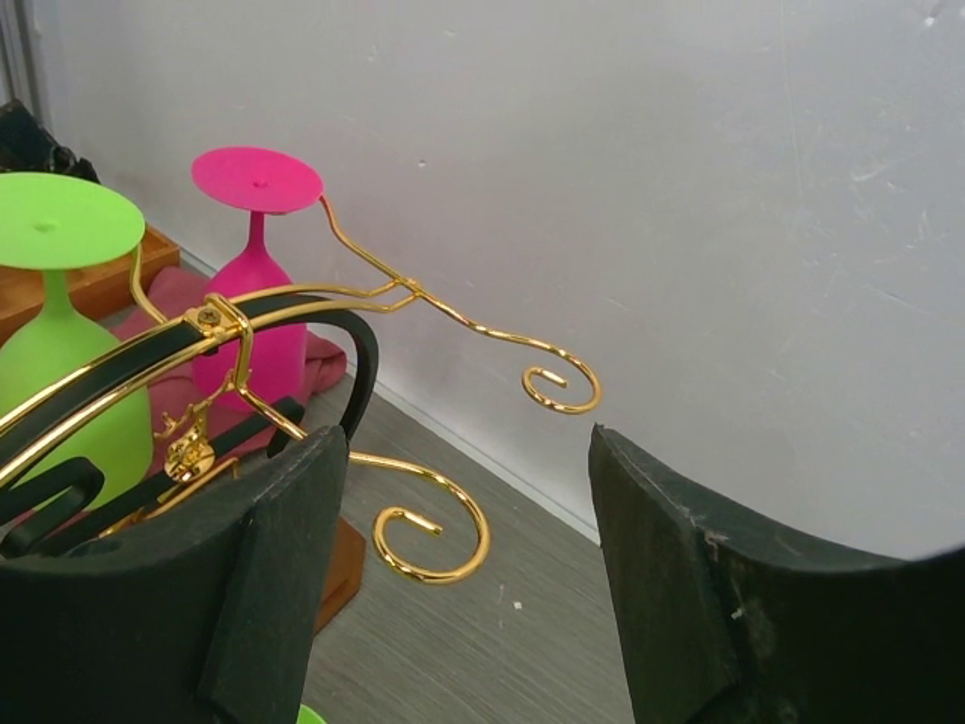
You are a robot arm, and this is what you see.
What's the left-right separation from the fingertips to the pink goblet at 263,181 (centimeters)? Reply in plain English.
Relative to the jaws, the side-to-side position of the pink goblet at 263,181 is 12.6 centimeters to the left.
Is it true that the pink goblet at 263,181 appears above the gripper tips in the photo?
Yes.
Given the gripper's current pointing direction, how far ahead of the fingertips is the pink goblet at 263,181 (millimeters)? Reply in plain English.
Along where the gripper points, the separation between its tips and the pink goblet at 263,181 is 233 millimeters.
